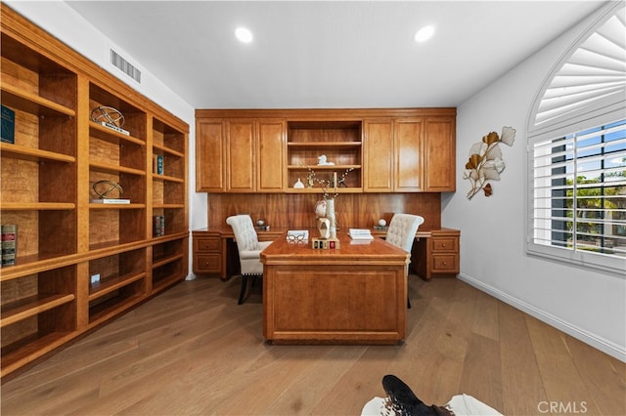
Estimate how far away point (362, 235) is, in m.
2.469
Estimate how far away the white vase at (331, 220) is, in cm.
211.7
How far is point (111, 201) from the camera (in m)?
2.080
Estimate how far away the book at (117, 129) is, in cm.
215.8
